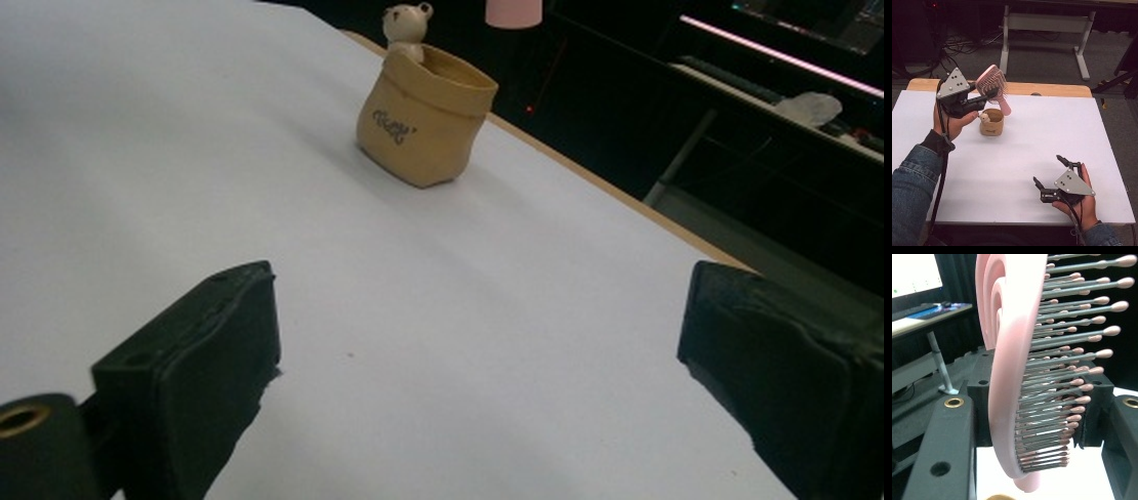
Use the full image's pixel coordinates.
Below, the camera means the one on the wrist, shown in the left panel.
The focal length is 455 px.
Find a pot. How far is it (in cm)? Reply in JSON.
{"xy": [422, 127], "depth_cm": 29.3}
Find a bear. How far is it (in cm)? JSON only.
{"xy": [408, 27], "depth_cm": 28.1}
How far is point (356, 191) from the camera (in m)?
0.285
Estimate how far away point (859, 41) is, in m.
1.217
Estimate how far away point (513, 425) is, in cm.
18.3
